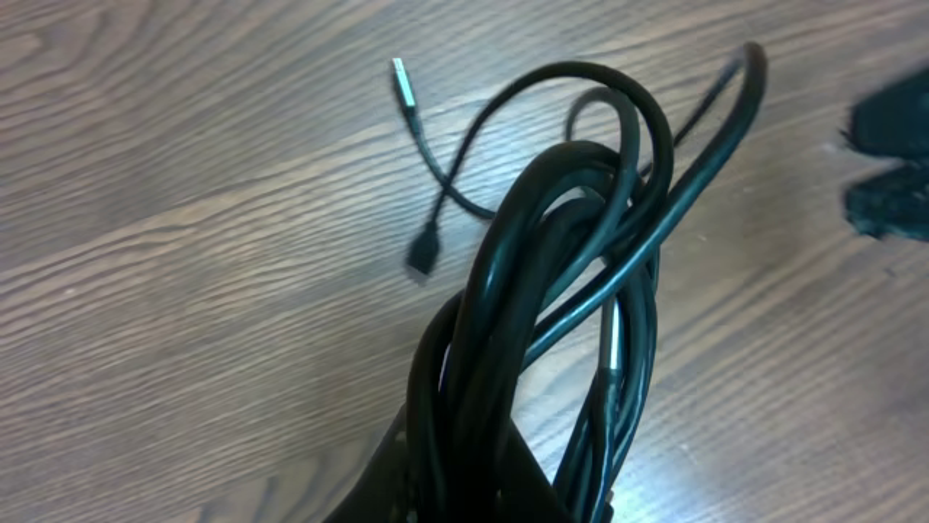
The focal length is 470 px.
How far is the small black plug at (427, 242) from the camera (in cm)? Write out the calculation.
Physical size ≈ 3.0 cm
Edge pixels: (417, 270), (435, 221)
Size in the image = √((435 - 417)² + (270 - 221)²) = 52 px
Depth = focal length × physical size / size in the image = 470 × 3.0 / 52 = 27.1 cm
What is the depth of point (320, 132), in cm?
27.4
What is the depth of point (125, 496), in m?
0.26
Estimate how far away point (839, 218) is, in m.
0.29
